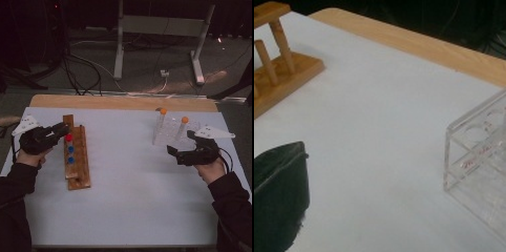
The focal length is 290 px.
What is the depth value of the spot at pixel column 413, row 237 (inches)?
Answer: Along the camera's viewing axis, the spot at pixel column 413, row 237 is 8.5 inches out.
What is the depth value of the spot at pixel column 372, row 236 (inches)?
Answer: Along the camera's viewing axis, the spot at pixel column 372, row 236 is 8.7 inches out.
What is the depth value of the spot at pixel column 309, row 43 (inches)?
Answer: Along the camera's viewing axis, the spot at pixel column 309, row 43 is 19.5 inches out.
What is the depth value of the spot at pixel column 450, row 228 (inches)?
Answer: Along the camera's viewing axis, the spot at pixel column 450, row 228 is 8.5 inches out.
